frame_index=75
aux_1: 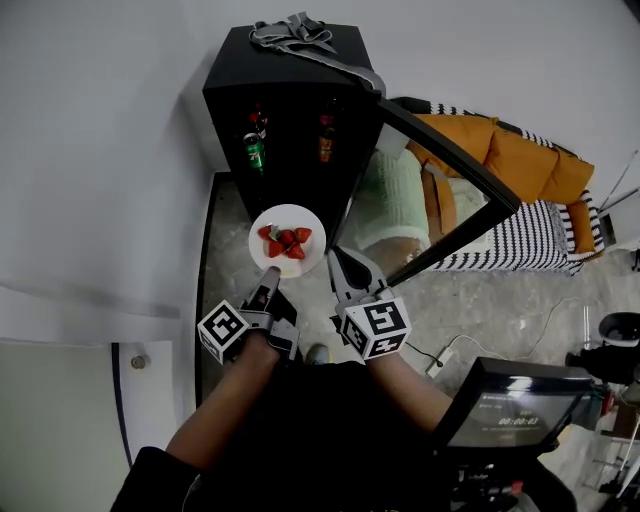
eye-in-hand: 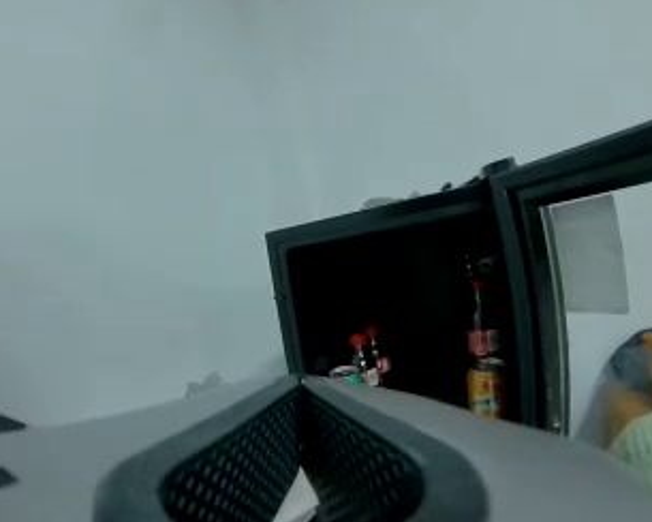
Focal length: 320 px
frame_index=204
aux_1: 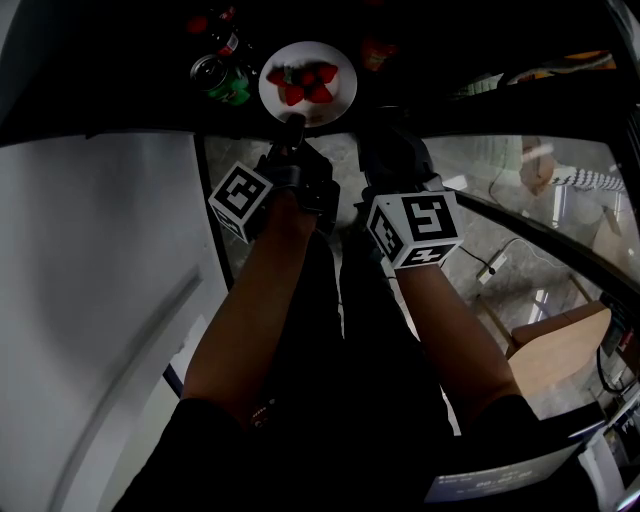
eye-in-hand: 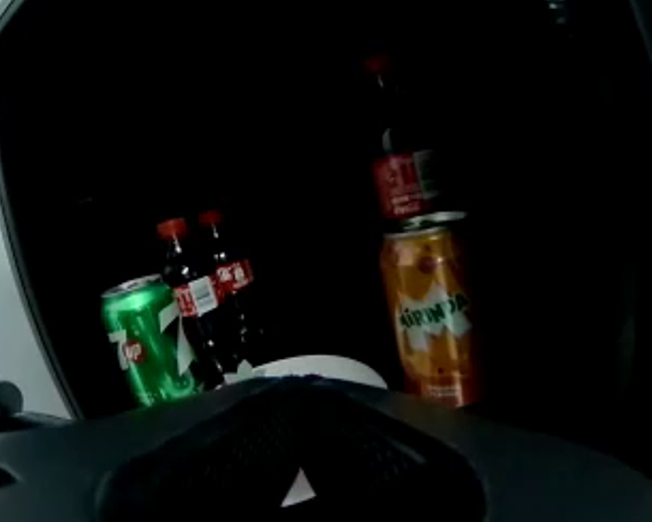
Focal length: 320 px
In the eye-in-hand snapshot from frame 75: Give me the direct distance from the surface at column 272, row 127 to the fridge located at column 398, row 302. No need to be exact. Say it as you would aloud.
twenty-nine inches
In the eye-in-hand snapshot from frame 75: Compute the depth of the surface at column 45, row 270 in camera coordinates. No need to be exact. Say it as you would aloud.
nineteen inches
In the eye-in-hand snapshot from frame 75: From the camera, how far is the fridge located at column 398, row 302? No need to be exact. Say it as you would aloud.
twenty-four inches
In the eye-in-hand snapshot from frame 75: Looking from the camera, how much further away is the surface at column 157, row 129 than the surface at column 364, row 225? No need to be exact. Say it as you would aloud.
eleven inches
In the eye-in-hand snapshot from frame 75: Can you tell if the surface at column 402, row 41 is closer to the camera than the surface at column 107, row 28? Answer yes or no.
no
